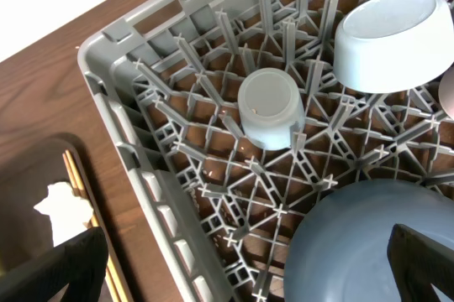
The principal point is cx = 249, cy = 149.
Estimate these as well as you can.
What is the position of the white tissue relative to the gripper's fingertip point, as x, y, z in cm with camera axes x right, y up, z backward?

(-24.0, -4.4, -26.3)

